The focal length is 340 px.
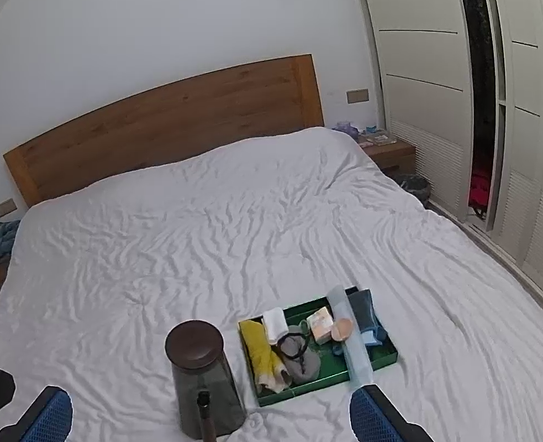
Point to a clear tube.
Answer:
(352, 338)

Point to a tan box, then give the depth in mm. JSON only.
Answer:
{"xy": [320, 327], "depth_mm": 874}

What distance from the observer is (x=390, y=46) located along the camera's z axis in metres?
1.920

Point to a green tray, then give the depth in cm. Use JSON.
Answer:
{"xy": [383, 358], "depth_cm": 75.0}

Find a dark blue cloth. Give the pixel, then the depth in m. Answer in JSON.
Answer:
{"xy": [364, 313], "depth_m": 0.848}

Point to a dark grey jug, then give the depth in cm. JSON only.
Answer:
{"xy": [206, 394], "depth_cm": 58.8}

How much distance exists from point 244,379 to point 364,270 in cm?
47.7

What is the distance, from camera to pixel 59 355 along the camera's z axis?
87.4cm

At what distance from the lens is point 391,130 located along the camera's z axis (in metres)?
2.194

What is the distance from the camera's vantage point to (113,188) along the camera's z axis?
1653 millimetres

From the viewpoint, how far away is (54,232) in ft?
4.837

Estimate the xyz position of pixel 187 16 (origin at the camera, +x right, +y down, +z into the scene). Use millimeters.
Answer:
(-413, -1217, 1739)

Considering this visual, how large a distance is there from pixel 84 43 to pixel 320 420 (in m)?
2.116

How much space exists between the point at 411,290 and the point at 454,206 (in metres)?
1.142

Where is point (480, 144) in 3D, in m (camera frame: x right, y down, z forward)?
(1.081, -0.440, 1.524)

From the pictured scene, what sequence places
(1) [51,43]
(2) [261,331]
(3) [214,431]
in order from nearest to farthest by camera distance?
(3) [214,431]
(2) [261,331]
(1) [51,43]

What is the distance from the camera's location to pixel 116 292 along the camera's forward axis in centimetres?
109.4

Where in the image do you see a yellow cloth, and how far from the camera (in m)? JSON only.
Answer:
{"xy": [258, 355], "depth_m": 0.794}

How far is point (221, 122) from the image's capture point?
1.980 meters

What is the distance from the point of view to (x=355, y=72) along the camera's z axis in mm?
2098

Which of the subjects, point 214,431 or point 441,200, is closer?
point 214,431

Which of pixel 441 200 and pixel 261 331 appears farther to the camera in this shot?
pixel 441 200

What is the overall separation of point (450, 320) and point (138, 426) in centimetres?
84.0
